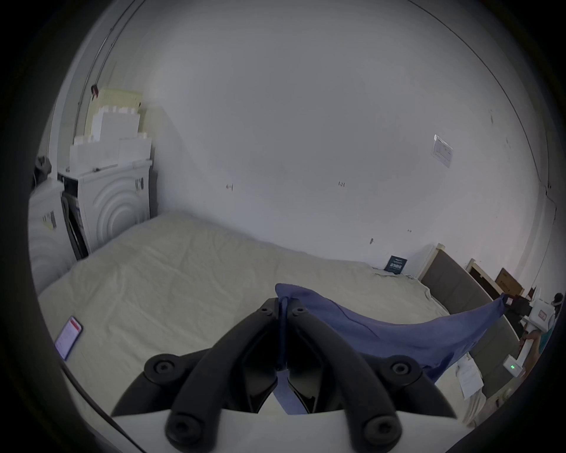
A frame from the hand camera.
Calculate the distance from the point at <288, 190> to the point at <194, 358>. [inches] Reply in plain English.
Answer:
The direct distance between the point at <288, 190> and the point at <194, 358> works out to 37.6in.
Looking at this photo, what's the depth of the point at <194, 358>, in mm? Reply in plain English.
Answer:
From the viewpoint of this photo, the point at <194, 358> is 51mm away.
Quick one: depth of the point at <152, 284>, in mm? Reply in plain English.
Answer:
The distance between the lens and the point at <152, 284> is 481mm.
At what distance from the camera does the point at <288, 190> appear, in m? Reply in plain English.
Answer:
The range from the camera to the point at <288, 190> is 0.963m.
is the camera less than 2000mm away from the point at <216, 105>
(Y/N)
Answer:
Y
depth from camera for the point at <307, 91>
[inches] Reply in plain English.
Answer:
From the viewpoint of this photo, the point at <307, 91> is 28.7in away.
